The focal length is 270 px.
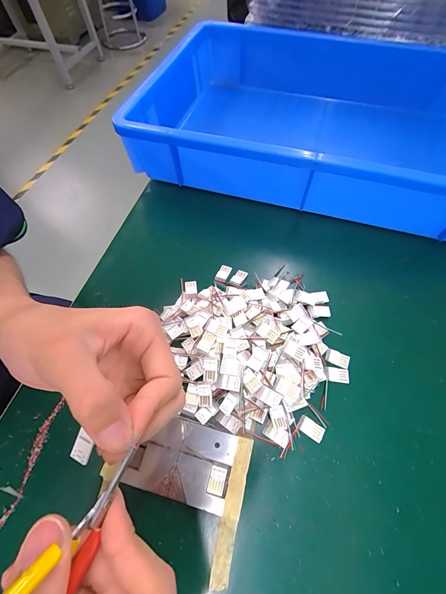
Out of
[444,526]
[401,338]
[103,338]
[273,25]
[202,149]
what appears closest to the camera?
[103,338]

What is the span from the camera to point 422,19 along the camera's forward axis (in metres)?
0.36

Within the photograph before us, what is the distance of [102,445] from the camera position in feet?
0.42

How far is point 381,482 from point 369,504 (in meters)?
0.02

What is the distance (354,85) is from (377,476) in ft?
1.97

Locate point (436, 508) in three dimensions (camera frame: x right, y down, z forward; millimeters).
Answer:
(148, 147, 190)

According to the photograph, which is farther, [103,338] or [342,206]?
[342,206]

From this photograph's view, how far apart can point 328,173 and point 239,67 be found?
1.033ft

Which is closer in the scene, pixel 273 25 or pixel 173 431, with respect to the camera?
pixel 173 431

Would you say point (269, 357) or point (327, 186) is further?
point (327, 186)

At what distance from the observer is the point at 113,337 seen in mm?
162

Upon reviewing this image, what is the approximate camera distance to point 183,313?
258 millimetres

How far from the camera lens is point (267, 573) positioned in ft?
0.58

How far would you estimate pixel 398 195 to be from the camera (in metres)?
0.26

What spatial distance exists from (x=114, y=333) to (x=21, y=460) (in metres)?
0.14

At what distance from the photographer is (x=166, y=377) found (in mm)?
160

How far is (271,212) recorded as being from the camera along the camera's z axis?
33.2 cm

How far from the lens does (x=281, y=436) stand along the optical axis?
0.21 m

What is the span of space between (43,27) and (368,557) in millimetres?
2505

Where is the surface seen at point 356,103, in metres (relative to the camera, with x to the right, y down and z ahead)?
(0.208, -0.302, 0.427)

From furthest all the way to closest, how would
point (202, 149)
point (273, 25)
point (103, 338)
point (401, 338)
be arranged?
point (273, 25) → point (202, 149) → point (401, 338) → point (103, 338)

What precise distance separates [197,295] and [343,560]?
0.725 ft

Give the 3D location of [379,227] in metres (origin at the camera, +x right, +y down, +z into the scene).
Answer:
(0.174, -0.077, 0.306)
